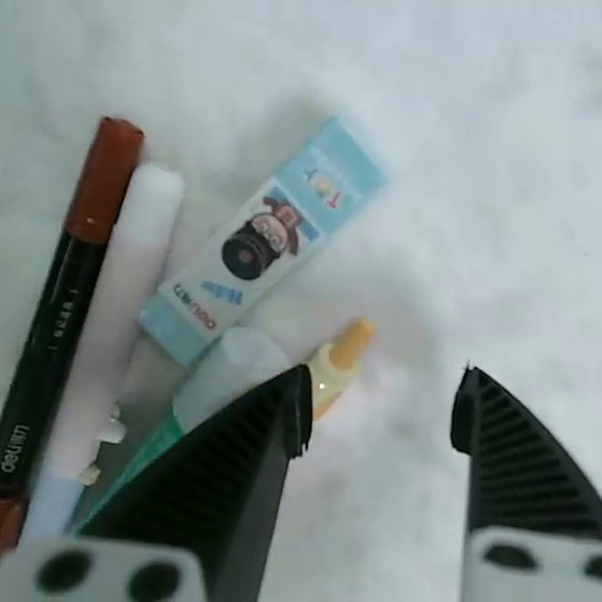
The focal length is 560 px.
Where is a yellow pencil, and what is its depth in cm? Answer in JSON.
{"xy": [343, 358], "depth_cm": 14.8}
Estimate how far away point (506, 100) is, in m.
0.128
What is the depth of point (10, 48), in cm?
13.1
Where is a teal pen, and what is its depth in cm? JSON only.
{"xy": [198, 390], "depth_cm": 14.7}
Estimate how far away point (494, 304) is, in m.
0.144
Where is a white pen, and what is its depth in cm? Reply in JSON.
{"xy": [110, 315], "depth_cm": 14.2}
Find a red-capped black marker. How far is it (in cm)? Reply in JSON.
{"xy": [55, 340], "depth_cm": 14.4}
